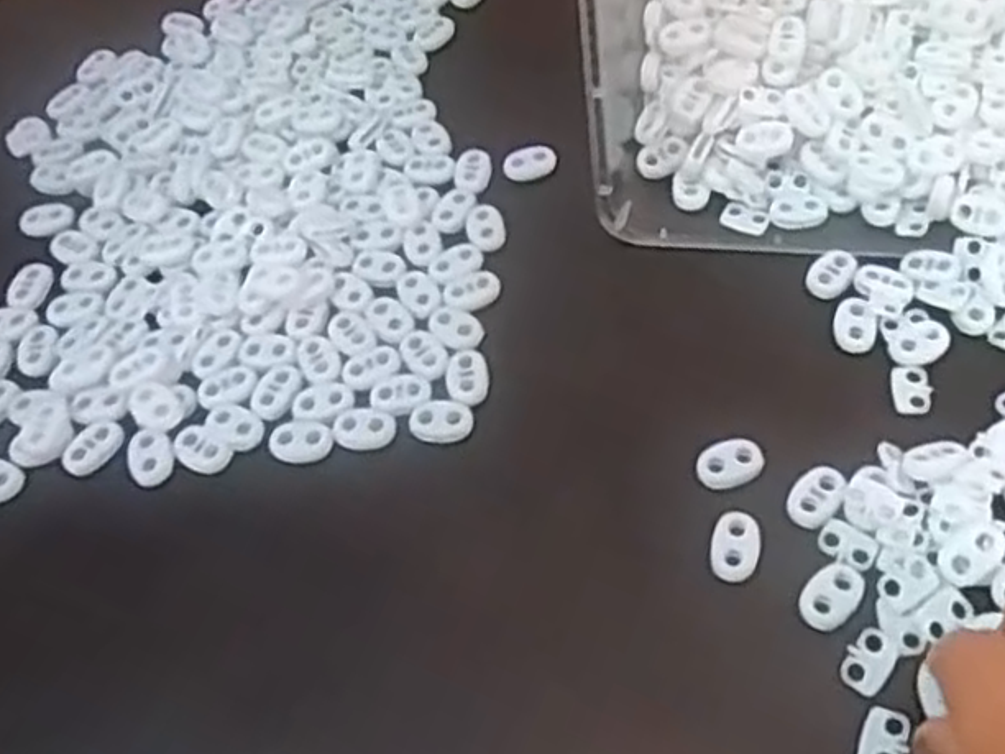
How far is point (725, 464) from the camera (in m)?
0.36
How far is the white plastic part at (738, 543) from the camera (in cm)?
34.7
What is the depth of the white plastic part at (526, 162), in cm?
46.1
